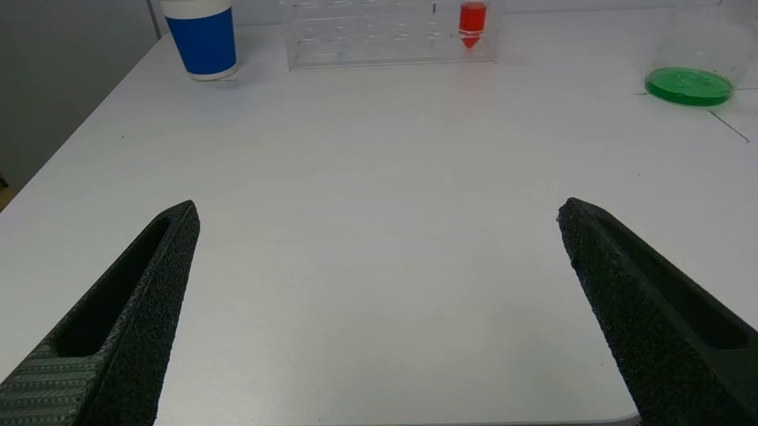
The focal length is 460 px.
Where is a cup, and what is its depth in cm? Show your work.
Position in the image: (199, 7)
Endpoints: (171, 32), (233, 26)
Apparent span = √((233 - 171)² + (32 - 26)²) = 62 px
Actual span ≈ 6.6 cm
Depth = focal length · actual span / apparent span = 460 · 6.6 / 62 = 49.0 cm
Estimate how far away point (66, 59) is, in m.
0.776
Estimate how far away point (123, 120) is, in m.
0.459
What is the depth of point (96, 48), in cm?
75.7
